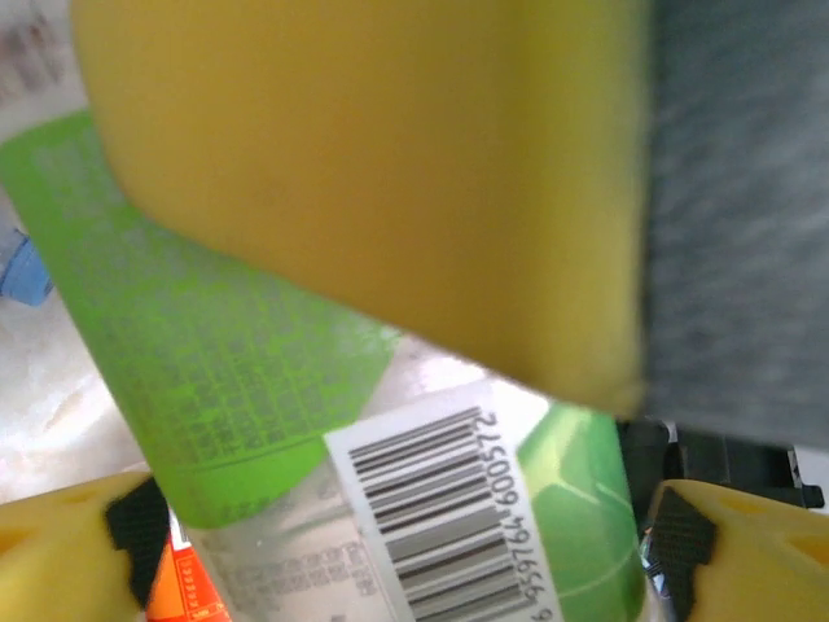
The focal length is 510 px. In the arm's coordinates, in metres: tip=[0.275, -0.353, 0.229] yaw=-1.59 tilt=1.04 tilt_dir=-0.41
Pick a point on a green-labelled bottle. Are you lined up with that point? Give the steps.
Green-labelled bottle: pixel (233, 389)
Going straight down, the gripper lands at: (410, 501)
Offset right in the picture ≈ -0.045 m
Offset up in the picture ≈ 0.002 m
Picture right, in the arm's axes = (cos(yaw), sin(yaw)) = (cos(-1.59), sin(-1.59)) = (-0.019, -1.000)
Picture up, in the arm's axes = (-sin(yaw), cos(yaw)) = (1.000, -0.019)
Move = offset right × picture right + offset up × picture up = -0.045 × (-0.019, -1.000) + 0.002 × (1.000, -0.019) = (0.003, 0.045) m
Target = tip + move = (0.275, -0.353) + (0.003, 0.045) = (0.278, -0.308) m
Distance to move = √(0.003² + 0.045²) = 0.045 m
Lined up (within 0.02 m)? 0.045 ≥ 0.02, so no
